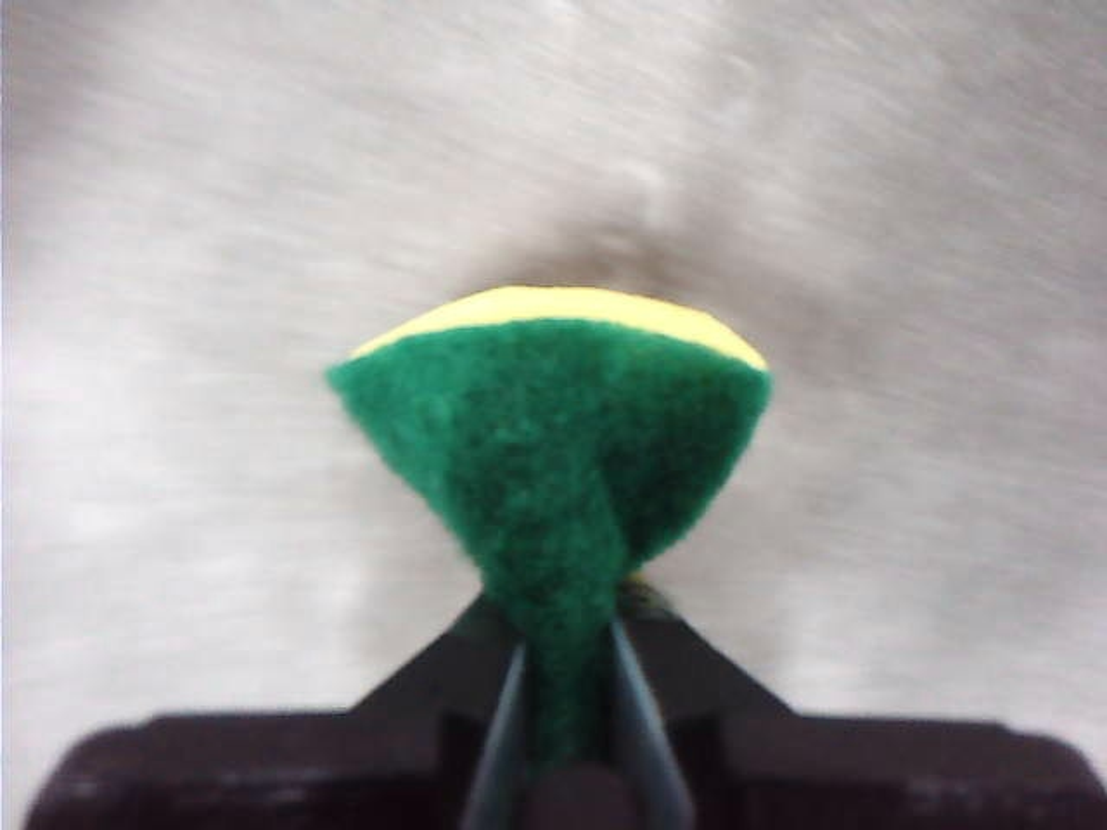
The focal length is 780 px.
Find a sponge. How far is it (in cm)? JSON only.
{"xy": [571, 424], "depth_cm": 9.9}
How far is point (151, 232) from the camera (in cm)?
14.3
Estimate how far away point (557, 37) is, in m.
0.131
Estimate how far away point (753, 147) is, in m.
0.130
